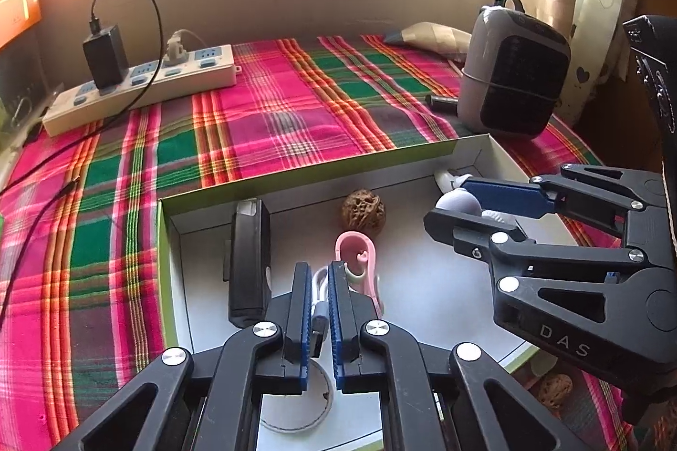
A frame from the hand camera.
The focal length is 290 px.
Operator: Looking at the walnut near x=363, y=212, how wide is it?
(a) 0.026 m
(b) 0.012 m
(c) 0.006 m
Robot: a
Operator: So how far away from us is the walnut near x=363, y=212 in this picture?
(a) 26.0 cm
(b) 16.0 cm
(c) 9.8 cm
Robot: b
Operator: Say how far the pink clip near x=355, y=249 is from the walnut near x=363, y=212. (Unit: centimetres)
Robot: 2.1 cm
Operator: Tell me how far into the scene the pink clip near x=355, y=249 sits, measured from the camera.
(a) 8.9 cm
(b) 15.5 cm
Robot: b
